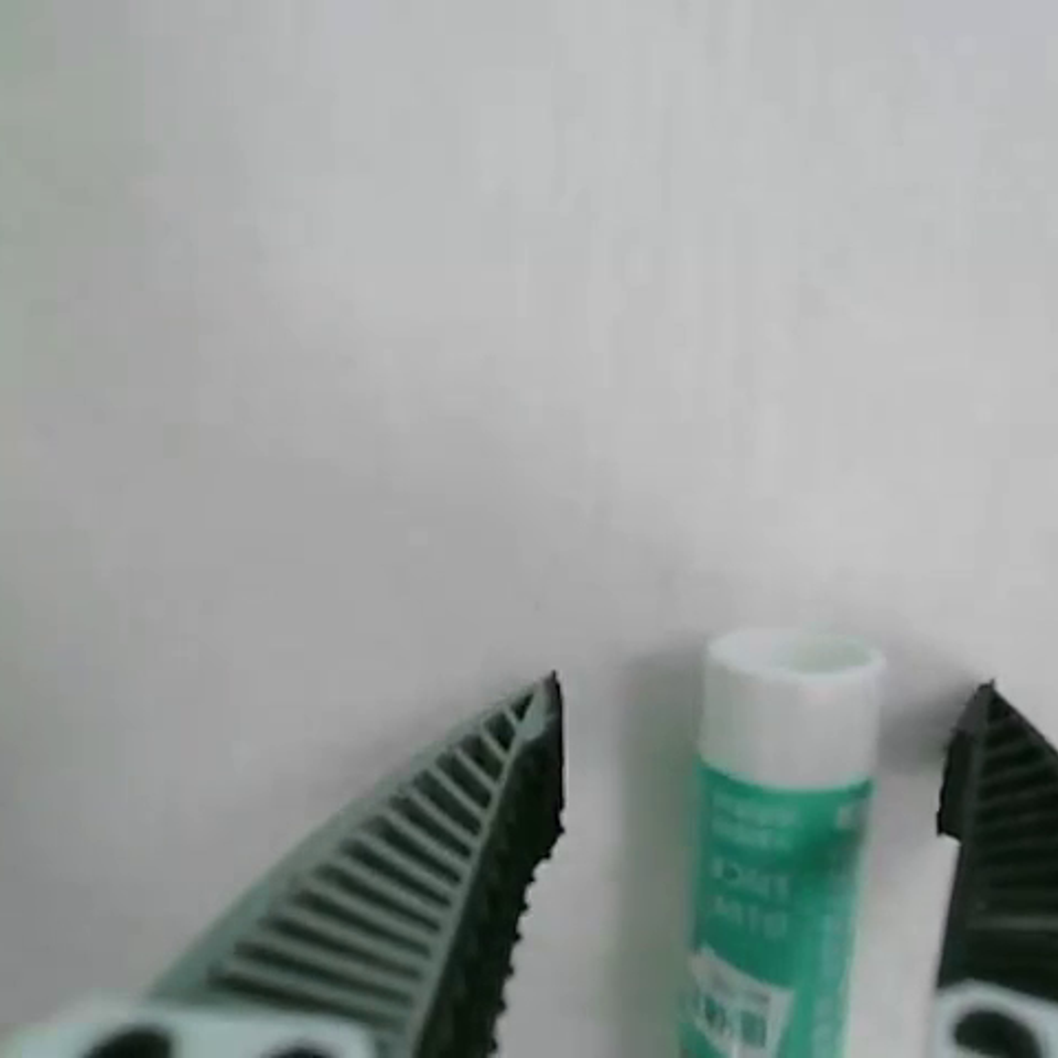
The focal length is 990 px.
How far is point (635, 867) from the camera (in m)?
0.142
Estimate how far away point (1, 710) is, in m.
0.146
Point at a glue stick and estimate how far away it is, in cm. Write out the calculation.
Pixel: (781, 882)
Edge pixels: (695, 840), (860, 851)
Size in the image = √((860 − 695)² + (851 − 840)²) = 165 px
Actual size ≈ 2.0 cm
Depth = focal length × actual size ÷ size in the image = 990 × 2.0 ÷ 165 = 12.0 cm
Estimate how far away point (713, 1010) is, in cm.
12.8
